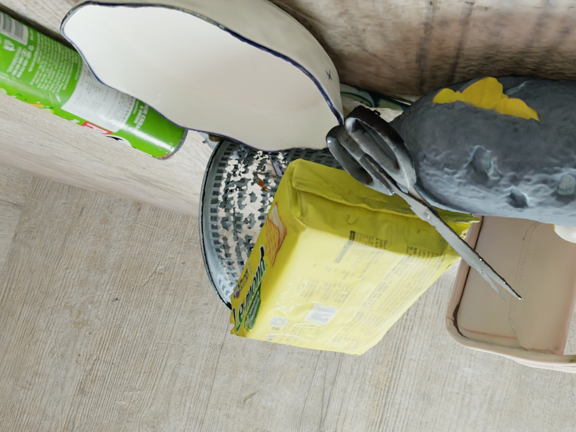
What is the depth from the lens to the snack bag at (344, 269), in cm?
50.5
